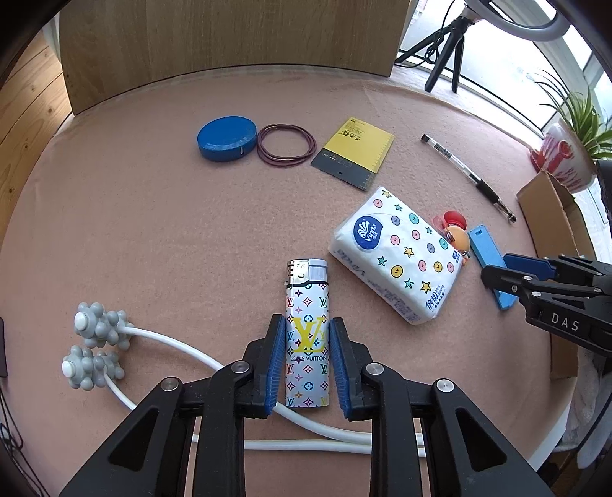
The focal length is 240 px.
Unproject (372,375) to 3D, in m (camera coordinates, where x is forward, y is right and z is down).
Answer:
(0.074, 0.023, 0.041)

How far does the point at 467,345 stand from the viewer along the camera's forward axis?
136 millimetres

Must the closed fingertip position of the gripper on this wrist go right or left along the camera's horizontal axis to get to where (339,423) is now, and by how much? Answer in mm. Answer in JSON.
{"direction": "right", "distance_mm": 18}

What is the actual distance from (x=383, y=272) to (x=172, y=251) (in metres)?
0.13

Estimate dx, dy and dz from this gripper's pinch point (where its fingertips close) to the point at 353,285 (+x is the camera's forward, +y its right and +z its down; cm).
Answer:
(1.1, 2.8, -2.0)

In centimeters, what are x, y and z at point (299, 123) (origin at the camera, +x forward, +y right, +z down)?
(19.4, -0.8, -12.9)

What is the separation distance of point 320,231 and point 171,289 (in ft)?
0.33

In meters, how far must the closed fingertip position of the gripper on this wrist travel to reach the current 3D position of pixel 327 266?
0.04

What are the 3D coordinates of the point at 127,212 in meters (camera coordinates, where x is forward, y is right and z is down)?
(0.137, -0.136, -0.036)

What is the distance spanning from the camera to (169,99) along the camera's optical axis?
19.6 cm

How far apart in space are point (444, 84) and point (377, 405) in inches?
24.06

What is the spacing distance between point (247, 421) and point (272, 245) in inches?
4.14

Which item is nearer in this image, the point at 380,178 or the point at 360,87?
the point at 380,178

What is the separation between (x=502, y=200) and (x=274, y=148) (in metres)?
0.27

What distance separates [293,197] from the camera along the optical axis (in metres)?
0.16

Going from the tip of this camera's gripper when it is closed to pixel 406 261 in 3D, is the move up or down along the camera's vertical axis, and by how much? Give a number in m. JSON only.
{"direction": "up", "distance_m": 0.034}

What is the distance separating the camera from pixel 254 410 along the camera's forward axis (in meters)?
0.06

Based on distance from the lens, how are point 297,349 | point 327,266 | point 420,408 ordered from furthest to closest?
point 327,266 → point 297,349 → point 420,408

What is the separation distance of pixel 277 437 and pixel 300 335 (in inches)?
2.44

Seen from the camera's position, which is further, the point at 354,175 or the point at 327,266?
the point at 354,175

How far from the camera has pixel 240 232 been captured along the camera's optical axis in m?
0.14

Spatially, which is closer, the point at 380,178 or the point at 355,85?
the point at 380,178

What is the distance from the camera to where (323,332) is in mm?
116

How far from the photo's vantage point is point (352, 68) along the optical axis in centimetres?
27.5

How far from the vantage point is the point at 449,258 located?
5.00 inches

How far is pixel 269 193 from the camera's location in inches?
6.23

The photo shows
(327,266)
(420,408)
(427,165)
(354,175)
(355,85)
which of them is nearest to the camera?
(420,408)
